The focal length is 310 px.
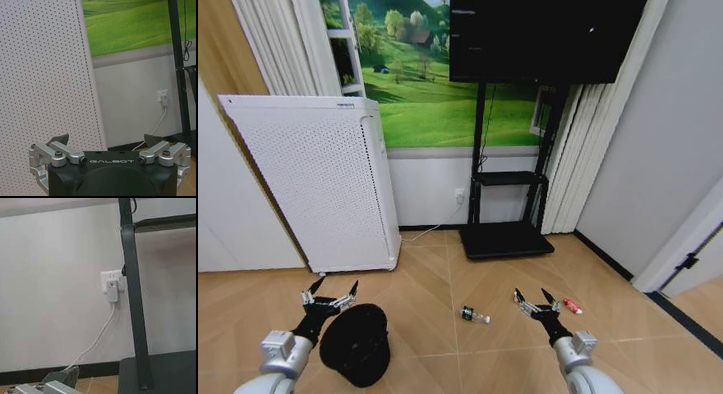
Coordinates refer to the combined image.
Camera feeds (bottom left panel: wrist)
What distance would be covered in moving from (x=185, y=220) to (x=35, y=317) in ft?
2.412

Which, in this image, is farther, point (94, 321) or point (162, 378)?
point (94, 321)

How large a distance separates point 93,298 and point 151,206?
1.417 ft

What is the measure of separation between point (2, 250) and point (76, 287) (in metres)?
0.331

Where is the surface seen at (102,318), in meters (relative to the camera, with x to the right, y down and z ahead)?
(0.023, 0.095, 1.261)

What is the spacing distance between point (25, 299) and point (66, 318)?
184mm

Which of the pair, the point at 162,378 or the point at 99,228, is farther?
the point at 99,228

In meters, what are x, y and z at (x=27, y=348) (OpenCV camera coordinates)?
(-0.293, 0.223, 1.328)

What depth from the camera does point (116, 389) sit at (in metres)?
1.148

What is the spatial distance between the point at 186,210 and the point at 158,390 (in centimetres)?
68.2

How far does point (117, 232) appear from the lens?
118.8 cm

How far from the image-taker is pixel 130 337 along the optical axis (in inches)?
49.28

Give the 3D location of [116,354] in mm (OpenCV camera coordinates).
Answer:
(78, 243, 1275)

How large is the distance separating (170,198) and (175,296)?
0.382 m

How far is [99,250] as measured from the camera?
4.010 feet

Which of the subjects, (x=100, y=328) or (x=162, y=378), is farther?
(x=100, y=328)

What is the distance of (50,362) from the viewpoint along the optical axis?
4.341 ft

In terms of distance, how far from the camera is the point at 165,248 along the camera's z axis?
3.885 feet

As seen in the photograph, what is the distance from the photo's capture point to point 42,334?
1309 millimetres

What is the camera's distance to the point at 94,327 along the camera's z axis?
4.173 ft

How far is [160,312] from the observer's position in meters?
1.223
